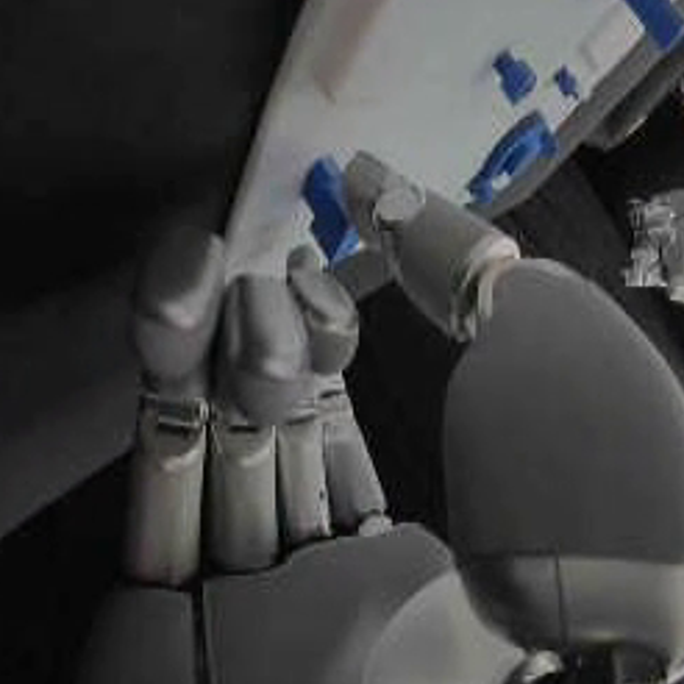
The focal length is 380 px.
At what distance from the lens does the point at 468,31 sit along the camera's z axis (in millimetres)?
96

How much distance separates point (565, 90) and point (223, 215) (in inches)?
9.08

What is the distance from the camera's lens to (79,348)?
12.7cm

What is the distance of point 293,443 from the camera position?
107 millimetres

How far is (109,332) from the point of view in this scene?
134mm

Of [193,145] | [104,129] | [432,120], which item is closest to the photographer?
[104,129]

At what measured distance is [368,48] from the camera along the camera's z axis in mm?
78

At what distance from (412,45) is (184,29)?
59mm

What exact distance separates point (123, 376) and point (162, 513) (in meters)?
0.115

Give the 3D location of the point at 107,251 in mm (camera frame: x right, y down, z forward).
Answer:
(-72, -21, 101)

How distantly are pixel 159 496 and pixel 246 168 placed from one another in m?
0.080

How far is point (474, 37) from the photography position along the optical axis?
10.1cm

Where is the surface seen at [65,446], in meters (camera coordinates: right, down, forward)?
(-0.156, 0.048, 0.178)

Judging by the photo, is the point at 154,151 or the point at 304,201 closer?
the point at 154,151

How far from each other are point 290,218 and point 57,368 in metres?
0.105

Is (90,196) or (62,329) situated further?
(62,329)

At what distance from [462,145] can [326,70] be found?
141 mm

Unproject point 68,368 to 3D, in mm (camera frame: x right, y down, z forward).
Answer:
(-110, 10, 130)

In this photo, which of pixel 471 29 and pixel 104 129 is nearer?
pixel 104 129

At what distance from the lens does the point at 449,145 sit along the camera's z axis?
0.182 metres

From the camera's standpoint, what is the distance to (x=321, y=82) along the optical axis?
84 mm

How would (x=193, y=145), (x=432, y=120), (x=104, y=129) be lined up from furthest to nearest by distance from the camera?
(x=432, y=120)
(x=193, y=145)
(x=104, y=129)

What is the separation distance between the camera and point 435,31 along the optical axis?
8.7cm
